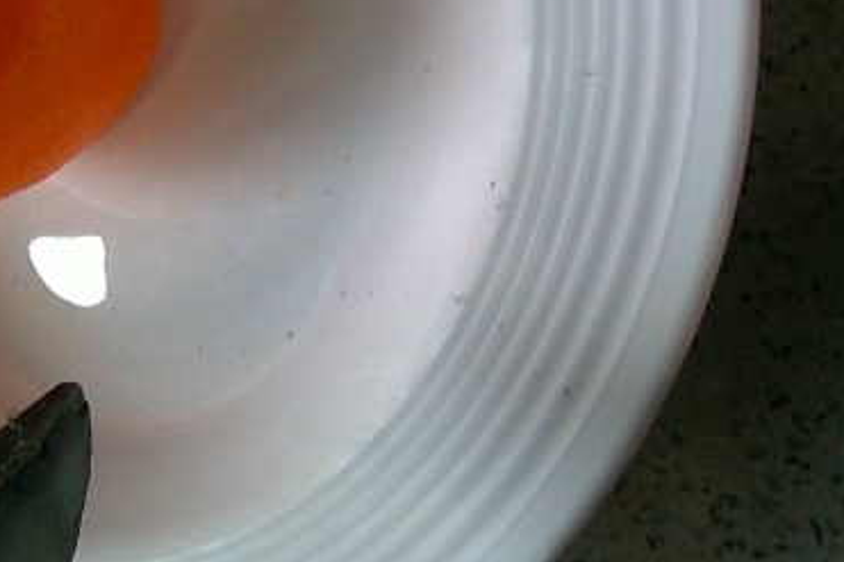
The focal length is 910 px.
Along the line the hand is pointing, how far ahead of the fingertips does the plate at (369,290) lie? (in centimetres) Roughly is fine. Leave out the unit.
5
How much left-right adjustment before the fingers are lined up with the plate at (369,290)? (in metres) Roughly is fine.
0.01 left
